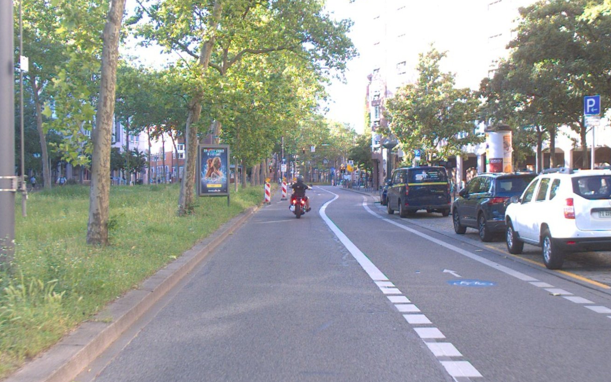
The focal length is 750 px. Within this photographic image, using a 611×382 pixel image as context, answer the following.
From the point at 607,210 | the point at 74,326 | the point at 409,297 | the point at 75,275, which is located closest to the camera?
the point at 74,326

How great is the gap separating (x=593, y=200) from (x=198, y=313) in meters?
7.16

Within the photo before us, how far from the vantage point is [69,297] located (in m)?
7.62

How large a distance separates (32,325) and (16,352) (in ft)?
2.71

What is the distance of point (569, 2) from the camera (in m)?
19.3

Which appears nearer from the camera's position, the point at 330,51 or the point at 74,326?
the point at 74,326

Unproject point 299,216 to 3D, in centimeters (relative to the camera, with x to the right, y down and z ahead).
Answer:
(-22, 91, 2797)

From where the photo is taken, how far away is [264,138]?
4667cm

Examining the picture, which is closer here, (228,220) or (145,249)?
(145,249)

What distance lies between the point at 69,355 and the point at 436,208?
25.6 m

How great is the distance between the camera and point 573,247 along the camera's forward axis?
1247 centimetres

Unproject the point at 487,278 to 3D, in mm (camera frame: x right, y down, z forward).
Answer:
(2789, 1280, 11470)

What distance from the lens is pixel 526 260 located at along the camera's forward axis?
14.1 meters

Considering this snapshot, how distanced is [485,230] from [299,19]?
56.3 ft

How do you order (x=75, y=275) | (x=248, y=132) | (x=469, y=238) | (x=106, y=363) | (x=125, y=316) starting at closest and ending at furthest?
(x=106, y=363) < (x=125, y=316) < (x=75, y=275) < (x=469, y=238) < (x=248, y=132)

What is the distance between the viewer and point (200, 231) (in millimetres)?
16903

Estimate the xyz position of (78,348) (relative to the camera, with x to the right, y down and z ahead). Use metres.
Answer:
(-1.81, 1.20, 6.00)

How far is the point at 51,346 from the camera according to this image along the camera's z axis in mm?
6022

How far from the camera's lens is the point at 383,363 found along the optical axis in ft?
20.4

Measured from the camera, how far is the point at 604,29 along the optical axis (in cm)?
1836

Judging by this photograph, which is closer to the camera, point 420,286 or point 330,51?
point 420,286

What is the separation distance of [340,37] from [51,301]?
89.2ft

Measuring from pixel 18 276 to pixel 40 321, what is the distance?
172 cm
